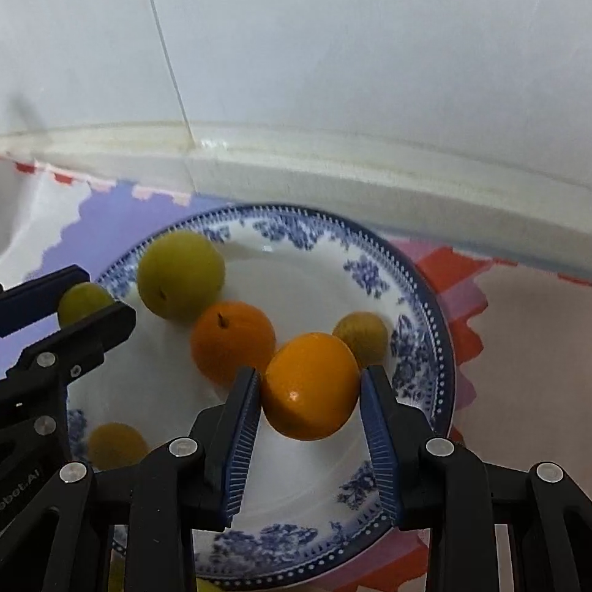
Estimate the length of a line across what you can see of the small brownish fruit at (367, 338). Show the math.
Physical size ≈ 2.8 cm
Endpoints: (348, 314), (385, 360)
Size in pixels = √((385 − 348)² + (360 − 314)²) = 59 px
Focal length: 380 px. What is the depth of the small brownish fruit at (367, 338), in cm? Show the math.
Distance from the camera = focal length × physical size ÷ size in pixels = 380 × 2.8 ÷ 59 = 18.0 cm
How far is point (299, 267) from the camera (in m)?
0.22
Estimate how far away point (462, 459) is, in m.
0.07
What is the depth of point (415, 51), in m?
0.15
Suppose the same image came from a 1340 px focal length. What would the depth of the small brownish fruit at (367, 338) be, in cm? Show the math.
Distance from the camera = focal length × physical size ÷ size in pixels = 1340 × 2.8 ÷ 59 = 63.6 cm
